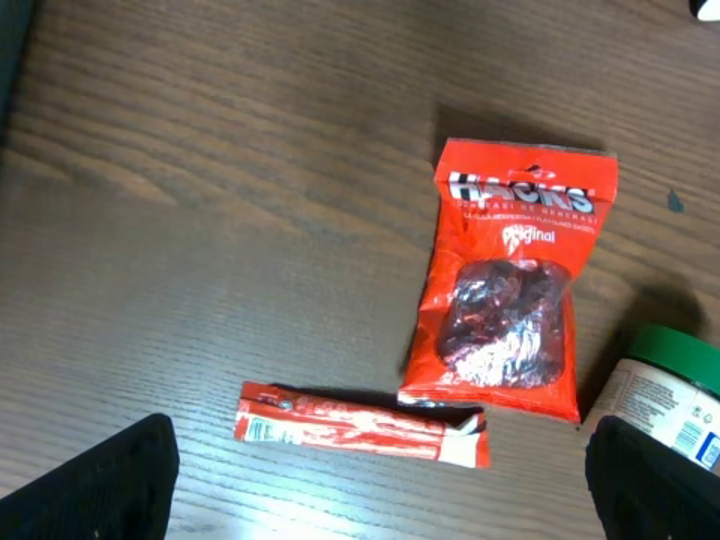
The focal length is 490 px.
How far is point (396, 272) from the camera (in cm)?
30.0
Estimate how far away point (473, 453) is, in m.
0.298
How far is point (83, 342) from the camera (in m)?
0.277
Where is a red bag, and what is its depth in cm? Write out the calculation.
Position in the image: (527, 194)
Edge pixels: (489, 403), (531, 147)
Size in the image = sqrt((531 - 489)^2 + (403 - 147)^2) = 259 px
Physical size ≈ 15.0 cm
Depth = focal length * physical size / size in the image = 490 * 15.0 / 259 = 28.4 cm
